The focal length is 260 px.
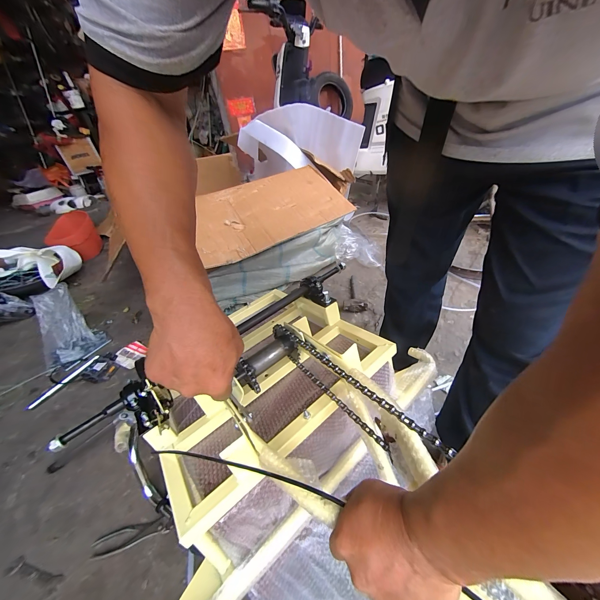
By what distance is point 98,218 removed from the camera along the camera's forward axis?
1968mm

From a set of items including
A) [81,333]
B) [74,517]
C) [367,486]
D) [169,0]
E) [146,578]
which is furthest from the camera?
[81,333]

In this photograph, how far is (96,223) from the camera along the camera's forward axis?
193.0 centimetres

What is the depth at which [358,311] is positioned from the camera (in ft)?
3.543

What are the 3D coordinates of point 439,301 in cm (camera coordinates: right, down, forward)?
(34.6, 0.5, 63.9)

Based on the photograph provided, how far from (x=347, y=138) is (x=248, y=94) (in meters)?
1.317

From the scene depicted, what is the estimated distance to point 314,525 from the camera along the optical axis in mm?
454

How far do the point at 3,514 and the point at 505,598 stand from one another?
3.440ft

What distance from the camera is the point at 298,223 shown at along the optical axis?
93.2 cm

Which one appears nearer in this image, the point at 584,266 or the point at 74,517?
the point at 584,266

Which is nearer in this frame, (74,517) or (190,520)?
(190,520)

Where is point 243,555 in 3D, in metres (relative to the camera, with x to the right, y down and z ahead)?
(-0.085, 0.387, 0.390)

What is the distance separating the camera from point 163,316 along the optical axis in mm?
223

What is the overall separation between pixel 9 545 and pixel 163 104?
995mm

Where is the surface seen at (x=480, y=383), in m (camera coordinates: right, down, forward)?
(0.320, 0.148, 0.458)

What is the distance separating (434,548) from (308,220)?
0.902m

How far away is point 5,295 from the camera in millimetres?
1192

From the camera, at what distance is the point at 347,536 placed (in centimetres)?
22.8

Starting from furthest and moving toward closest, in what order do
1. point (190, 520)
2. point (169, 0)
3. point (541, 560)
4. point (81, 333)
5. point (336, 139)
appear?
point (336, 139)
point (81, 333)
point (190, 520)
point (169, 0)
point (541, 560)

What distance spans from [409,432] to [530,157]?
346 mm

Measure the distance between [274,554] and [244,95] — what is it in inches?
107.67

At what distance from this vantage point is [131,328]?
3.878 feet

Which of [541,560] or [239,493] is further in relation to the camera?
[239,493]
